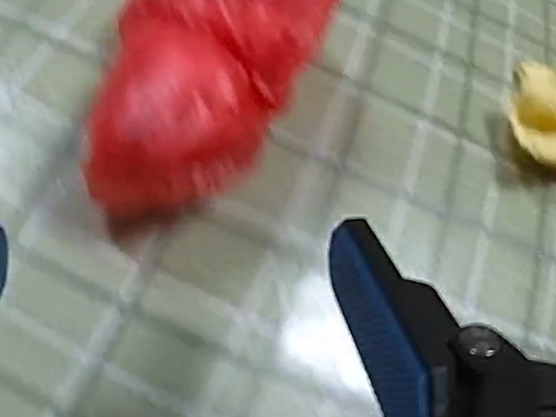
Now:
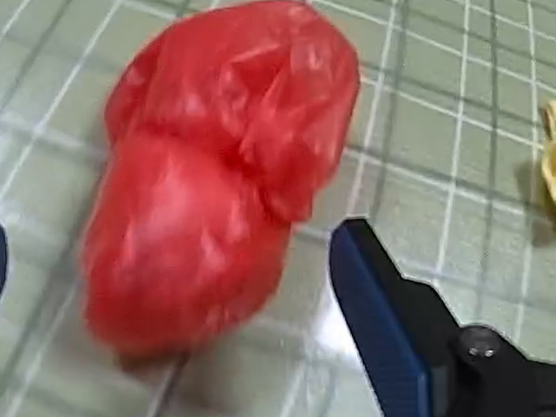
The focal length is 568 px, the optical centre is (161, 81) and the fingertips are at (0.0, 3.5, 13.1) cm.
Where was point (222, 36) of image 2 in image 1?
out of view
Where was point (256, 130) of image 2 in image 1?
[249, 24]
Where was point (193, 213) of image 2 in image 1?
[190, 80]
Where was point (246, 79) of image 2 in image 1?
out of view
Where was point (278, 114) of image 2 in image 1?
[269, 14]
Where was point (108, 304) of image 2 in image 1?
[111, 158]
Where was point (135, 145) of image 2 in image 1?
[143, 31]
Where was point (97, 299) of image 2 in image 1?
[102, 154]
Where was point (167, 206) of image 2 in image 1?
[168, 74]
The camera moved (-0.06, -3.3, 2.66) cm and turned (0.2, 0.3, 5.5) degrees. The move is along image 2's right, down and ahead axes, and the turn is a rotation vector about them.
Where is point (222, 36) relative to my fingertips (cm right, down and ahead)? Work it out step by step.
Same point in image 1: out of view, so can't triangulate
Estimated depth ≈ 16.9 cm
Right of the camera = (x - centre x) · depth / focal length = (222 - 161) · 16.9 / 568 = 1.8 cm
Down from the camera = (y - centre y) · depth / focal length = (36 - 81) · 16.9 / 568 = -1.3 cm
From the fingertips = (right, down, depth) - fingertips = (1.8, -1.3, 16.9) - (0.0, 3.5, 13.1) = (1.8, -4.8, 3.8) cm
Between the fingers? no
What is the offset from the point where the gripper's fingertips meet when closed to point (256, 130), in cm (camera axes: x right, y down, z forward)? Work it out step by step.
Same point in image 1: (249, 24)
Lens distortion: small
Corrected for the turn = (249, 24) rotated by (-0.2, -0.3, -5.5) degrees = (240, 18)
Disparity in y = 18 - 130 = -112 px
Pixels from centre = 18 - 81 = -63 px
Depth = (focal length · move down - pixels from centre · move ahead) / disparity = (568 · (-3.3) - (-63) · 2.66) / (-112) = (-1874.4 - (-167.58)) / (-112) = -1706.82 / (-112) = 15.2 cm
Right of the camera = (x - centre x) · depth / focal length = (256 - 161) · 15.2 / 568 = 2.5 cm
Down from the camera = (y - centre y) · depth / focal length = (130 - 81) · 15.2 / 568 = 1.3 cm
From the fingertips = (right, down, depth) - fingertips = (2.5, 1.3, 15.2) - (0.0, 3.5, 13.1) = (2.5, -2.2, 2.1) cm
Between the fingers? no
